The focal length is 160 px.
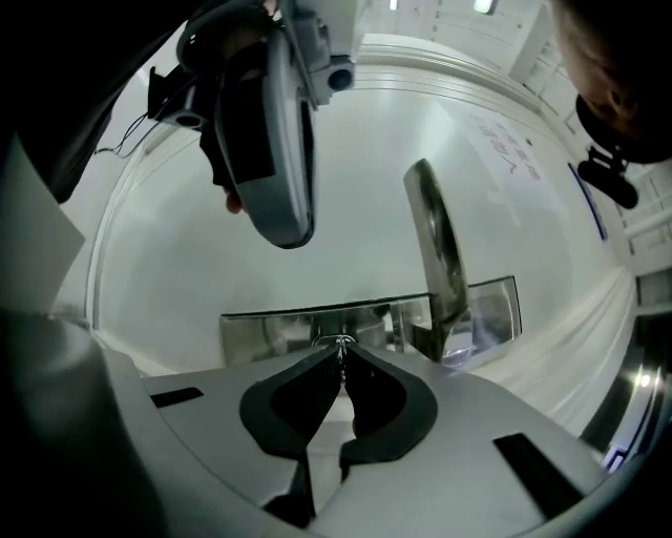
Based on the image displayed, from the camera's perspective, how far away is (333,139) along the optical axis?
202 mm

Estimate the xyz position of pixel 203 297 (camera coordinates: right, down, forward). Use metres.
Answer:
(-0.172, 0.039, 0.163)

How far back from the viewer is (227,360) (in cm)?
14.3

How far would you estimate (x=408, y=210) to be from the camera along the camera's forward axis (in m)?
0.161

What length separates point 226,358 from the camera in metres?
0.144

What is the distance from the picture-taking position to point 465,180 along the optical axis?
0.532 ft

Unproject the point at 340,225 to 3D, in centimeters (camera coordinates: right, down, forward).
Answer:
(0.2, -4.5, 16.5)

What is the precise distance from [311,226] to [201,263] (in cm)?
19.9

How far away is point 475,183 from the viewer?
16.0cm

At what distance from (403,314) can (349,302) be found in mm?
50

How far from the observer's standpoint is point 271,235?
0.071 meters

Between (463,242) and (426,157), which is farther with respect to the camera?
(426,157)

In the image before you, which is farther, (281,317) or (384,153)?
(384,153)

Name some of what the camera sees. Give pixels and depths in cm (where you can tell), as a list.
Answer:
- lock plate [274,328]: 14.6 cm
- door handle [439,247]: 7.8 cm
- small metal key [342,343]

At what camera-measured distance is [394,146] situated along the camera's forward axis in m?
0.186

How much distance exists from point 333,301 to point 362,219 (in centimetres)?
9.0

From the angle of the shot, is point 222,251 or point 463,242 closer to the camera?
point 463,242

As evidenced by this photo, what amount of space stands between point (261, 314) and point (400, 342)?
0.134m
